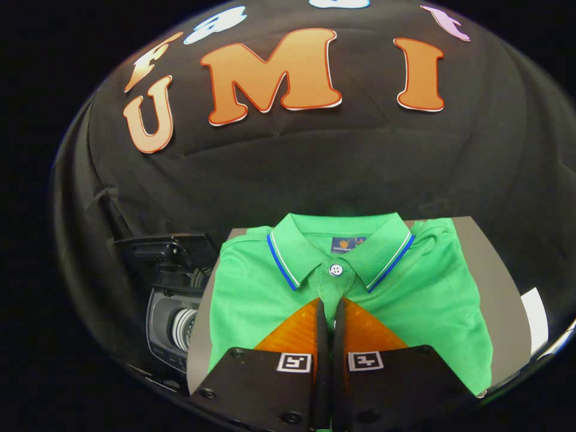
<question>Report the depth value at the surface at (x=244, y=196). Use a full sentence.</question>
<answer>From the look of it, the surface at (x=244, y=196) is 65.8 cm from the camera.</answer>
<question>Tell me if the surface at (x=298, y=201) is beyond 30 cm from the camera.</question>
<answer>Yes.</answer>
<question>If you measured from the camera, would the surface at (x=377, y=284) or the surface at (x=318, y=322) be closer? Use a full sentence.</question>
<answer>Of the surface at (x=377, y=284) and the surface at (x=318, y=322), the lower depth value goes to the surface at (x=318, y=322).</answer>
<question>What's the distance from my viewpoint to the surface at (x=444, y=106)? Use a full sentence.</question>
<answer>The z-distance from the camera to the surface at (x=444, y=106) is 32.3 cm.</answer>
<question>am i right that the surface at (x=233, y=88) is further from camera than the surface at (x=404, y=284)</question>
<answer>Yes.</answer>
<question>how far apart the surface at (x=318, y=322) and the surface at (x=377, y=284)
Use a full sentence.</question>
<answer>The surface at (x=318, y=322) and the surface at (x=377, y=284) sit about 7.6 cm from each other.</answer>
